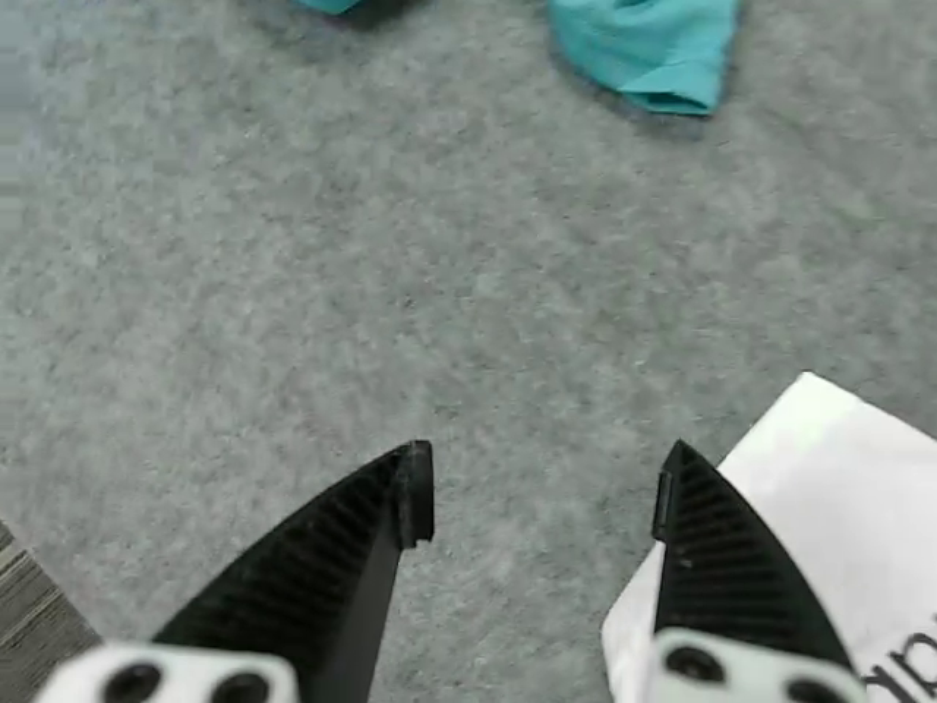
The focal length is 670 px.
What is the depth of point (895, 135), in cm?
22.9
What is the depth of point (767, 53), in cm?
23.4
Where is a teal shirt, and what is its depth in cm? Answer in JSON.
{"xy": [652, 50], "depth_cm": 22.0}
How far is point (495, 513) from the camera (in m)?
0.229
